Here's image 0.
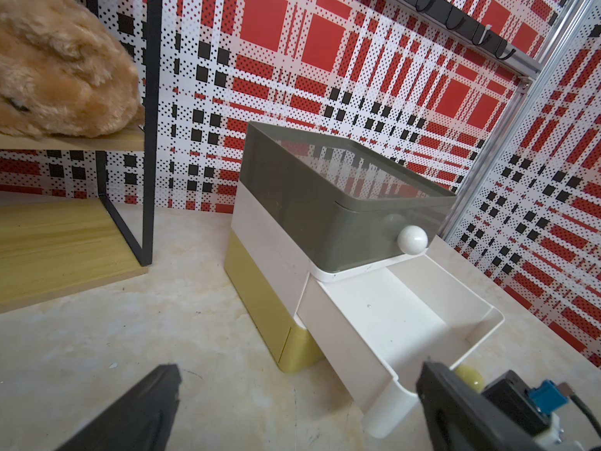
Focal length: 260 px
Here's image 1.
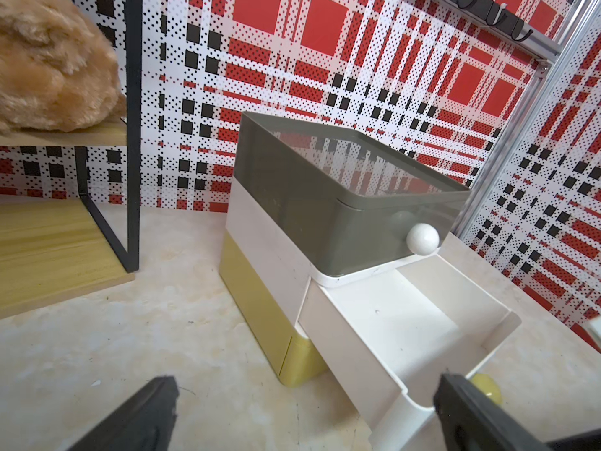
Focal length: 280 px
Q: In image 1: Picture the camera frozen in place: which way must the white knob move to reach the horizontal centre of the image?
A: left
